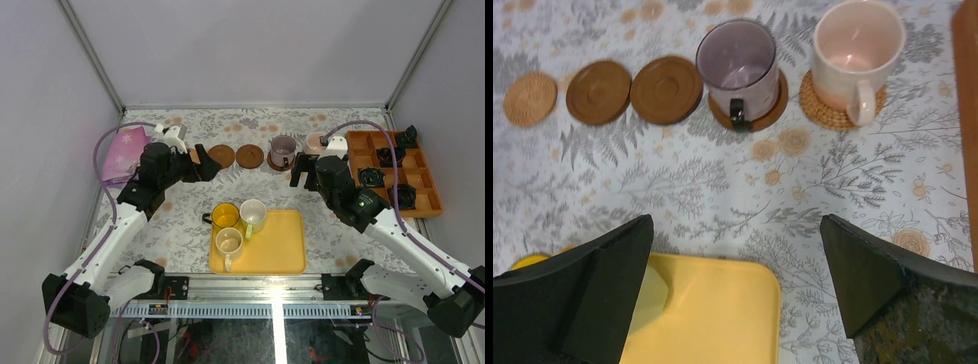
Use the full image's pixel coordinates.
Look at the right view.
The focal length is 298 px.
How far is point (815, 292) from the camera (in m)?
0.34
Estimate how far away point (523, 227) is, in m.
0.43
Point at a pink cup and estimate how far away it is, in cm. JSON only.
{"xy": [857, 49], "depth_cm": 35.2}
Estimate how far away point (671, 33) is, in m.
0.46
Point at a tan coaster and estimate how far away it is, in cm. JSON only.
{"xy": [820, 113], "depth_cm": 37.7}
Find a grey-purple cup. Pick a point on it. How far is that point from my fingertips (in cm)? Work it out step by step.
Where the fingertips would meet: pixel (736, 222), depth ≈ 14.9 cm
Grey-purple cup: pixel (737, 61), depth ≈ 37.7 cm
Forward = object depth − fingertip depth = 37.7 − 14.9 = 22.8 cm
Right of the fingertips ≈ 0.0 cm
Down from the fingertips ≈ -17.6 cm
Straight-line distance = √(forward² + right² + down²) = √(22.8² + 0.0² + (-17.6)²) = 28.8 cm
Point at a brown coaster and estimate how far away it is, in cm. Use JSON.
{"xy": [774, 110], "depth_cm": 38.5}
